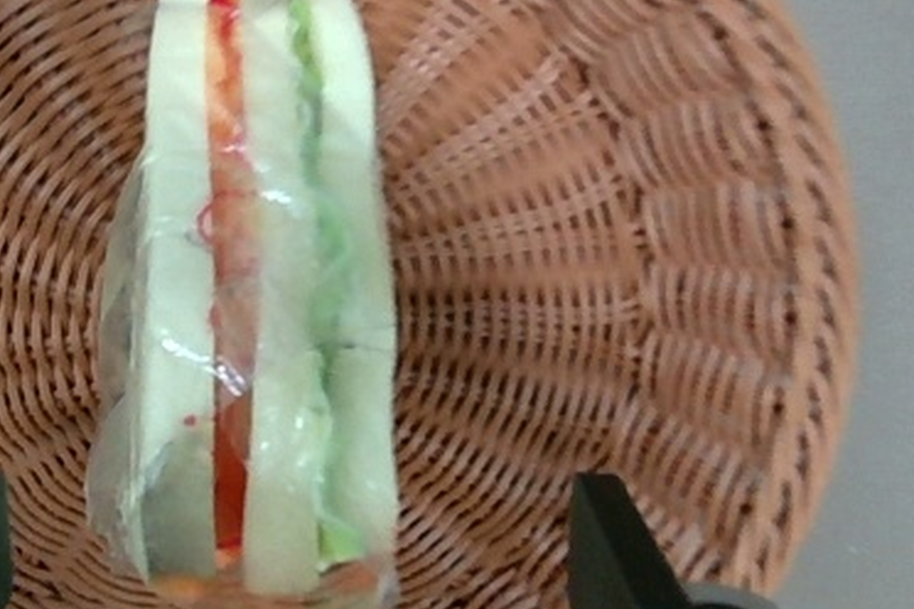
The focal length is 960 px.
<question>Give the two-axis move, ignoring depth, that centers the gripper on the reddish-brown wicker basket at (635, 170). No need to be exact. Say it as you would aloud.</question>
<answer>Eight centimetres to the right, four centimetres up.</answer>
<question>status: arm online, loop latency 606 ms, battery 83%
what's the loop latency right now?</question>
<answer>606 ms</answer>
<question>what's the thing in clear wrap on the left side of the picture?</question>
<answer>a sandwich</answer>
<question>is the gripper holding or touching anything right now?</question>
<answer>it doesn't look like it's holding anything.</answer>
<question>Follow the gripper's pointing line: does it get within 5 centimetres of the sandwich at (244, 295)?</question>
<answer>Yes.</answer>
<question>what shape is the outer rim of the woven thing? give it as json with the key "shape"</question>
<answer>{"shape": "round"}</answer>
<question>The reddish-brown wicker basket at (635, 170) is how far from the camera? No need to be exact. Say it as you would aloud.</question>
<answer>Twenty-six centimetres.</answer>
